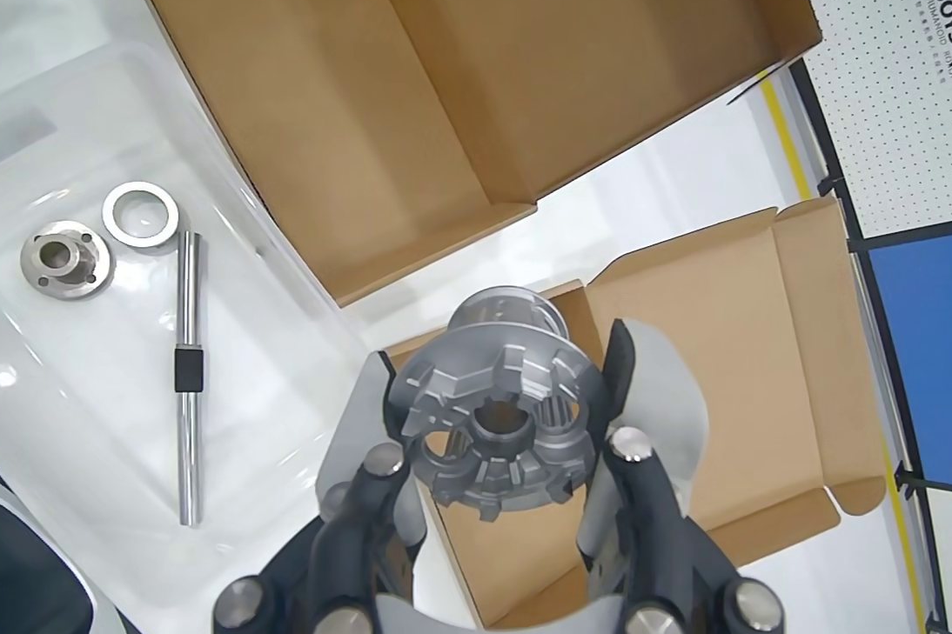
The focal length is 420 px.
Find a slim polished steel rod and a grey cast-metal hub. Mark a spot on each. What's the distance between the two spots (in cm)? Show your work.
Slim polished steel rod: at (188, 389), depth ≈ 30.6 cm
Grey cast-metal hub: at (494, 414), depth ≈ 11.2 cm
Difference in the image plane ≈ 24.8 cm
Depth difference = 30.6 - 11.2 = 19.4 cm
Total distance = sqrt(difference in the image plane^2 + depth difference^2) = sqrt(24.8^2 + 19.4^2) = 31.5 cm
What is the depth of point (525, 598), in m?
0.434
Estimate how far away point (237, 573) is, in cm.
32.2
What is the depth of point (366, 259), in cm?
37.9
